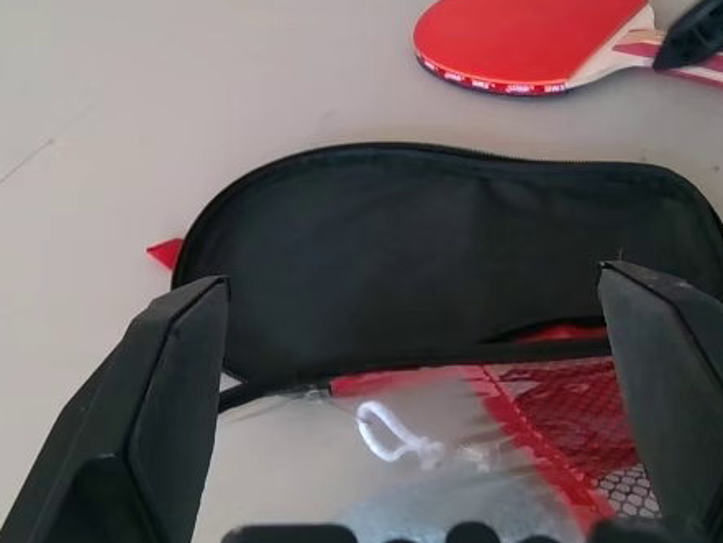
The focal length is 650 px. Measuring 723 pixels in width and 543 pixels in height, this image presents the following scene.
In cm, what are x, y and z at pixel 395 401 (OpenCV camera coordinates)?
(1.5, 5.5, 27.3)

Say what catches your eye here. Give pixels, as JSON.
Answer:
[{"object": "white cord", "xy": [399, 438]}]

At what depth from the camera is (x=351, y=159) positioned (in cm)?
38.8

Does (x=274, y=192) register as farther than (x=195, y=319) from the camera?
Yes

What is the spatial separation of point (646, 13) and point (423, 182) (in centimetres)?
22.3

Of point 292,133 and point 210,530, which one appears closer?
point 210,530

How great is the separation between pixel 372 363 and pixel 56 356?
165 mm

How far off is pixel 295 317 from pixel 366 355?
0.152 feet

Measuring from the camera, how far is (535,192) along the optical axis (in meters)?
0.348

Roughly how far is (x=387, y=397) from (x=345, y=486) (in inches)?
1.60

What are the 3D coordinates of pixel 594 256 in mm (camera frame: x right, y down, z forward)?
(112, -7, 310)

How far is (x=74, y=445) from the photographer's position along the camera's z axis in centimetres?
7.7

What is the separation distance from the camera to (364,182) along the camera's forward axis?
0.375m

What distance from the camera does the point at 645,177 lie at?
1.110ft

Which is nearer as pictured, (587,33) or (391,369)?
(391,369)

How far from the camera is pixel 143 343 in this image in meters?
0.095

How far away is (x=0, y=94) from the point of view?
20.50 inches

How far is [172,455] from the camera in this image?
90mm
